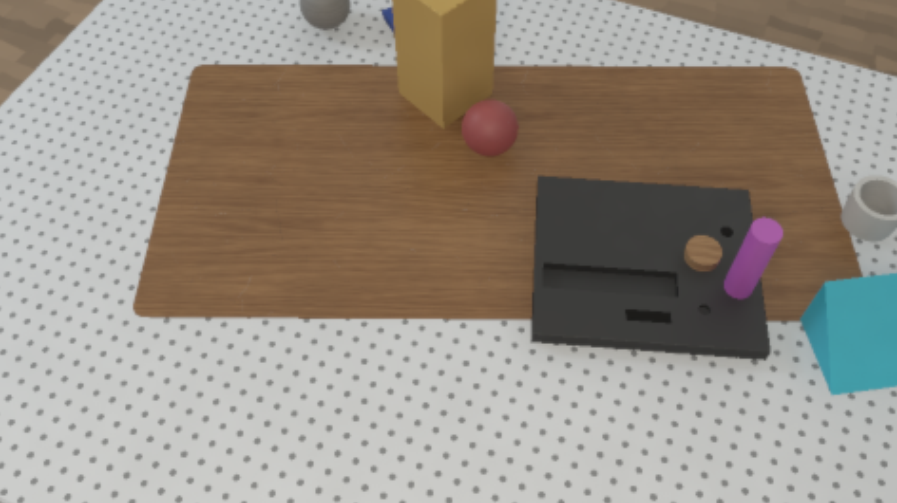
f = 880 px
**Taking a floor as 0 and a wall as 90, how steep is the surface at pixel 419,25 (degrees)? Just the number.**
90

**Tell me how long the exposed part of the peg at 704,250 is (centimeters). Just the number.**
0.8

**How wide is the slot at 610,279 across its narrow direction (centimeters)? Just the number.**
1.8

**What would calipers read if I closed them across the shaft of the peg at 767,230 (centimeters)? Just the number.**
1.8

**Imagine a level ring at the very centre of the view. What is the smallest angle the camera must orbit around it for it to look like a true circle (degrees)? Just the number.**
33

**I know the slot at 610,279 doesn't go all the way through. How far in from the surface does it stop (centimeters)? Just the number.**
0.7

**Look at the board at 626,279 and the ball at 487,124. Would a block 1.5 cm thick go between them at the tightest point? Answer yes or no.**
yes

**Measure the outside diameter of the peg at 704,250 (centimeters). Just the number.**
2.3

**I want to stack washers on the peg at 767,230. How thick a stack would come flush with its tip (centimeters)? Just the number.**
6.3

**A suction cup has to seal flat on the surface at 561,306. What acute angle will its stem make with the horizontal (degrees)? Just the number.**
90

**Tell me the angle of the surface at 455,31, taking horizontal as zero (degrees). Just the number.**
90

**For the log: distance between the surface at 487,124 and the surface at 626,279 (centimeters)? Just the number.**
13.9

